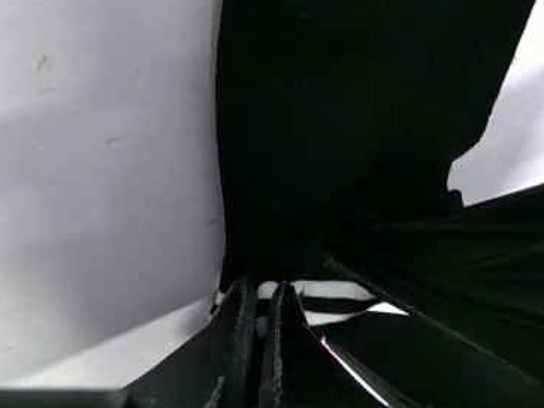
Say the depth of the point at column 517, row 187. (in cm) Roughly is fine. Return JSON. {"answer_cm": 21}
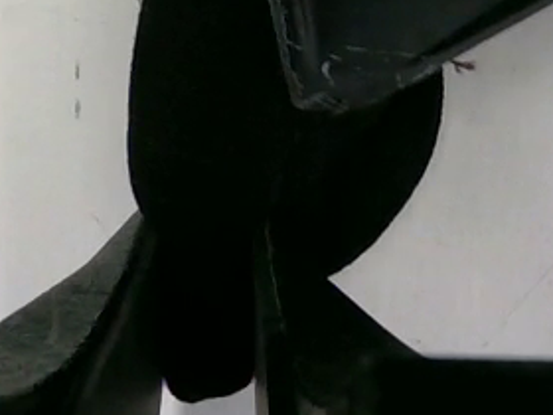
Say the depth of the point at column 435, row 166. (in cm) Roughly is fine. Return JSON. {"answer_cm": 15}
